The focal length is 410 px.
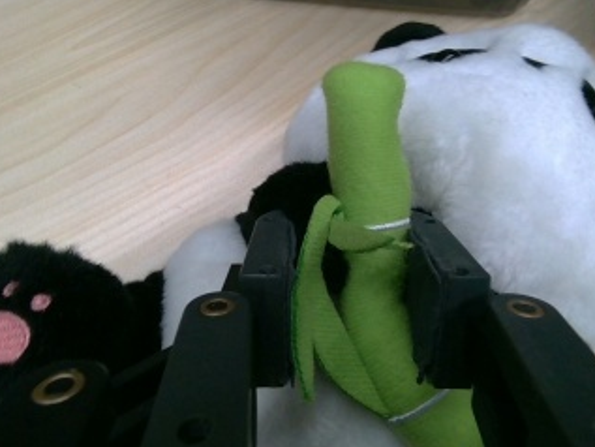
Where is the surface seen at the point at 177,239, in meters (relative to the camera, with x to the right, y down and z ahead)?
(-0.061, 0.008, 0.209)

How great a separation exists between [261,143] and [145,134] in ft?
0.21

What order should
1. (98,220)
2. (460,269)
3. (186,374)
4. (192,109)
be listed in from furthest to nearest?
(192,109) → (98,220) → (460,269) → (186,374)

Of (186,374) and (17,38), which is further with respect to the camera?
(17,38)

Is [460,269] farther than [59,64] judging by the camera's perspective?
No

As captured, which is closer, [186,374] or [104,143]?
[186,374]

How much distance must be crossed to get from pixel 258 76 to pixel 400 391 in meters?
0.20

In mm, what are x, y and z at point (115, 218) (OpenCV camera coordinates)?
(-94, -2, 213)

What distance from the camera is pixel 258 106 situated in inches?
9.23

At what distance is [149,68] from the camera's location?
24.3cm

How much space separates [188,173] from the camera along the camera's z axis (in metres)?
0.22

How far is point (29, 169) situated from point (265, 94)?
13.4 cm

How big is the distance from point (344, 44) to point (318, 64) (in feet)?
0.07

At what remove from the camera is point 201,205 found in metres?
0.21

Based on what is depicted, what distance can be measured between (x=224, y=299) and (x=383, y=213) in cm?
4.0

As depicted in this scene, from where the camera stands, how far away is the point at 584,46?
0.25 meters

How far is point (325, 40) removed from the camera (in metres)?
0.25

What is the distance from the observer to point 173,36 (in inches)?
9.86

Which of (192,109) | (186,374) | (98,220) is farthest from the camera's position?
(192,109)

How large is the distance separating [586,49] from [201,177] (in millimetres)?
250

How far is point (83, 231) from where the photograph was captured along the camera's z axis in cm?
21.1

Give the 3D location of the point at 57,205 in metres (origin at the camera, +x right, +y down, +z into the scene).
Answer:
(-0.125, -0.009, 0.215)

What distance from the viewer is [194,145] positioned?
226mm
